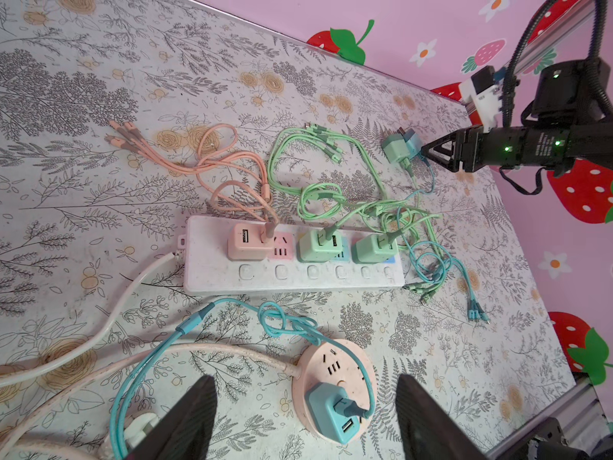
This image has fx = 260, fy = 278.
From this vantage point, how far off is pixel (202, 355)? 26 centimetres.
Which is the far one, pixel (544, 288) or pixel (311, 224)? Pixel (544, 288).
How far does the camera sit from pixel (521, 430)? 43 centimetres.
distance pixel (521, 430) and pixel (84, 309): 66 centimetres.
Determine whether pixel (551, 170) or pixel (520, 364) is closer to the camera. Pixel (551, 170).
